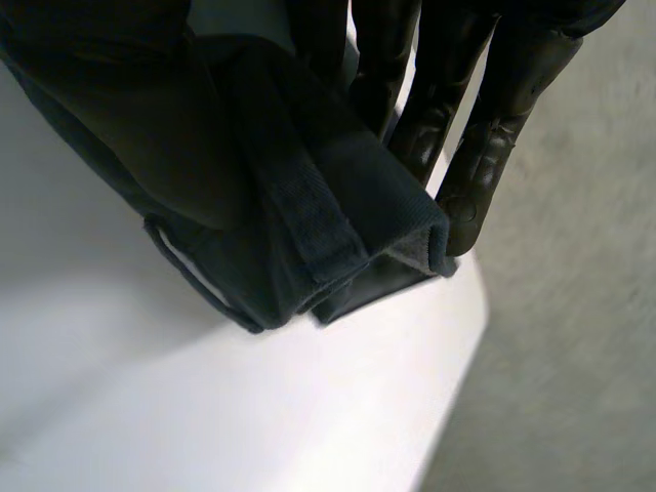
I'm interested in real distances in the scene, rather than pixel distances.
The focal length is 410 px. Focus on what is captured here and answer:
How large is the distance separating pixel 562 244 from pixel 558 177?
103 millimetres

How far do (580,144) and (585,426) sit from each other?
18.46 inches

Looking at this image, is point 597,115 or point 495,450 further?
point 495,450

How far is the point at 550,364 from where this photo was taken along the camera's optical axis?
67.6 centimetres

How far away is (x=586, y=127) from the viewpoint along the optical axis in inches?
22.01

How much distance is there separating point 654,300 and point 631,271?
0.168 ft

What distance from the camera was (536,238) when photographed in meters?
0.634

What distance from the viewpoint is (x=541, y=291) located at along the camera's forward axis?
2.140 feet

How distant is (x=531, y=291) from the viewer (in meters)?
0.661

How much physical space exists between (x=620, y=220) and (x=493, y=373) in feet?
1.107

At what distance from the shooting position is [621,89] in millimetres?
528

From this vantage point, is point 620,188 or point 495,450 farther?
point 495,450

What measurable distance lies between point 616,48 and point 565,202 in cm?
20.9

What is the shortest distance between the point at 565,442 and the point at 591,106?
1.842 ft

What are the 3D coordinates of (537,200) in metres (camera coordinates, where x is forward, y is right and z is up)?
(0.618, 0.328, 0.065)

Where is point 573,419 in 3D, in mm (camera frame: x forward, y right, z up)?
(682, 425, -302)

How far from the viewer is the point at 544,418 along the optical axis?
708 millimetres

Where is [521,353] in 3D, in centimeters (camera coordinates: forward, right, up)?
(69.9, 34.3, -19.3)

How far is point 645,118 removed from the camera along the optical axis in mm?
523

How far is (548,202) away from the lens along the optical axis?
24.04 inches
